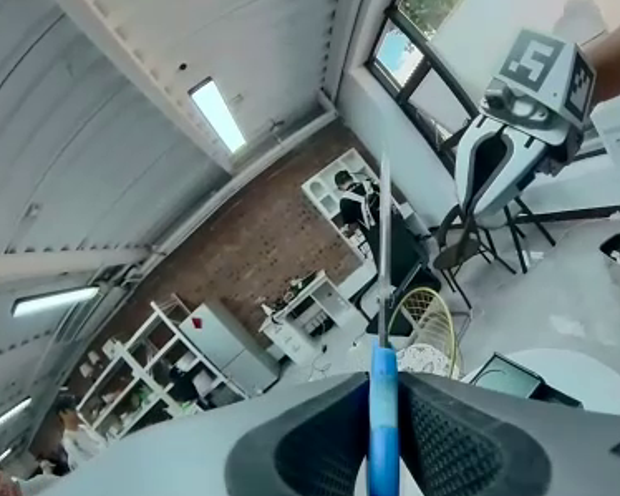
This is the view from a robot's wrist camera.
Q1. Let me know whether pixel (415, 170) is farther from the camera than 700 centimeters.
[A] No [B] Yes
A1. A

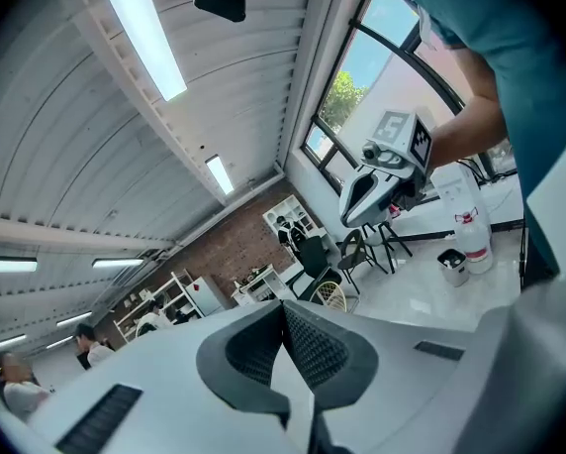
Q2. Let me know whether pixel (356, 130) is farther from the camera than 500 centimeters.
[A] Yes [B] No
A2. B

